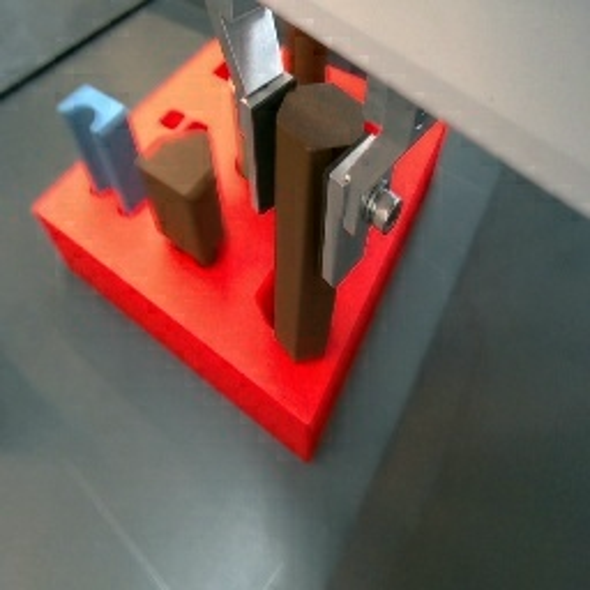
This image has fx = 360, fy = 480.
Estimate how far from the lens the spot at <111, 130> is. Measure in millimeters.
Approximately 214mm.
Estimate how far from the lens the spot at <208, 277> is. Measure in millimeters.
Approximately 221mm.
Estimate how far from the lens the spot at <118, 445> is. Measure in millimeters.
Approximately 226mm.
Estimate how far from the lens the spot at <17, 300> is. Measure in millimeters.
Approximately 278mm.
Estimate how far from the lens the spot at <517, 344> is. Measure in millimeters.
Approximately 196mm.
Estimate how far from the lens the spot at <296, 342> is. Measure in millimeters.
Approximately 183mm.
